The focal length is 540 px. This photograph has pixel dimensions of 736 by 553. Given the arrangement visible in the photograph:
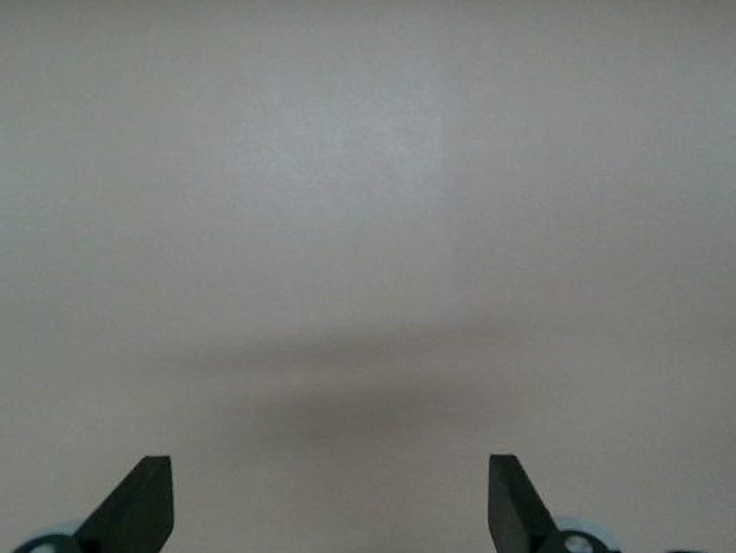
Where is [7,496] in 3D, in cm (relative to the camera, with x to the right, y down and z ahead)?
(-41.2, 25.1, 61.4)

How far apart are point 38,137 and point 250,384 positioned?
1.167 feet

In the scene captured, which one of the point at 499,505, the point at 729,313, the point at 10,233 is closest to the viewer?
the point at 499,505

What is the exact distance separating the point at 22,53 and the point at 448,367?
578mm

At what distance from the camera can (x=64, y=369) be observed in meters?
0.602

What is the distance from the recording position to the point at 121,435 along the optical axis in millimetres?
612

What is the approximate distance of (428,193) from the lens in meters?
0.595

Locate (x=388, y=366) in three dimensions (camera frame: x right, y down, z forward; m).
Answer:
(0.024, 0.102, 0.614)

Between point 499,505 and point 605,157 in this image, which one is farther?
point 605,157

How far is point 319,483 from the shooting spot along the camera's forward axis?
2.052 ft

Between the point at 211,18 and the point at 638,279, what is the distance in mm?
557

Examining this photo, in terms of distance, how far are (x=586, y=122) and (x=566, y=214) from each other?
4.10 inches

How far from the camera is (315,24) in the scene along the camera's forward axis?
57.1cm

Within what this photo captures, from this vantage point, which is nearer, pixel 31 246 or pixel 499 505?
pixel 499 505

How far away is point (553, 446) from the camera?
0.631m

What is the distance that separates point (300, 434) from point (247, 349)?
0.114 meters

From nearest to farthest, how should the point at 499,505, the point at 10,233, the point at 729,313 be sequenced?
1. the point at 499,505
2. the point at 10,233
3. the point at 729,313

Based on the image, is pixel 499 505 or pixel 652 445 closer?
pixel 499 505

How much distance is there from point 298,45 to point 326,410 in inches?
16.03

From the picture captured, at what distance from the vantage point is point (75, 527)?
0.619 m

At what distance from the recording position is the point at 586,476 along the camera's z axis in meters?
0.636

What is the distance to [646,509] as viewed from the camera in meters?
0.643

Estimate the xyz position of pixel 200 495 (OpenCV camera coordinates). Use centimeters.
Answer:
(-19.3, 25.2, 62.2)
